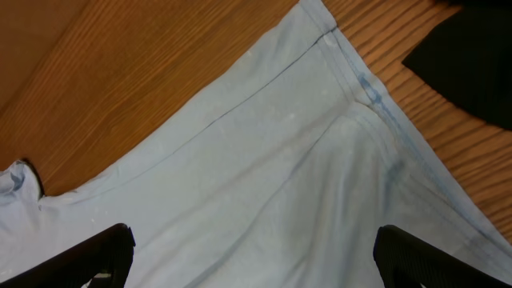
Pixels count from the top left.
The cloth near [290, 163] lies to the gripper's right.
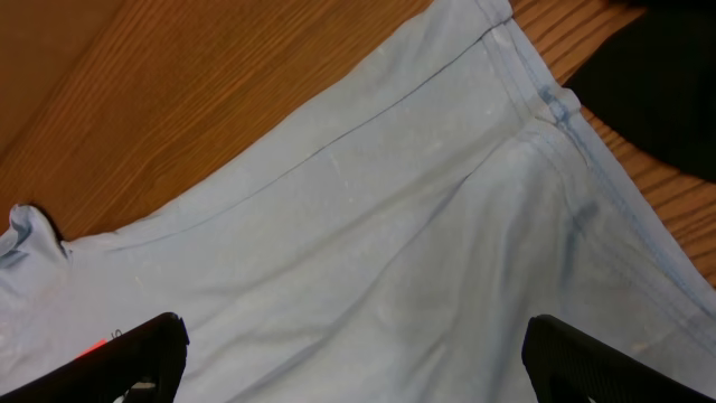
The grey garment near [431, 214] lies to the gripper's right.
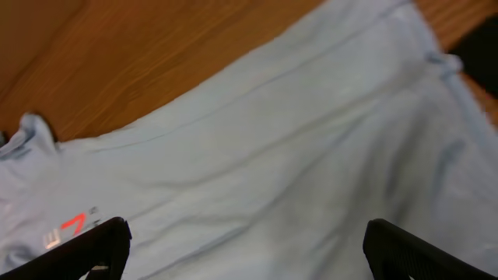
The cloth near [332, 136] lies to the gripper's right.
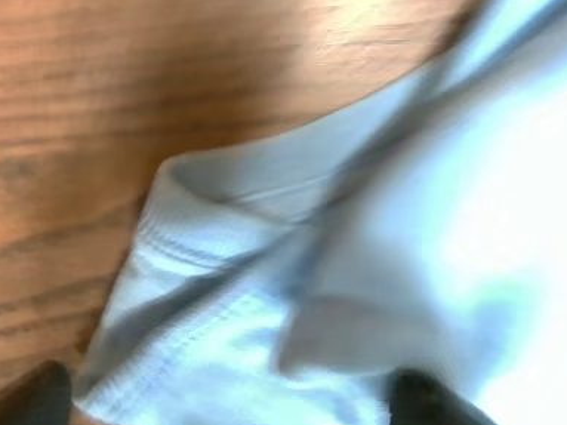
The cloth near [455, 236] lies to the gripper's right.
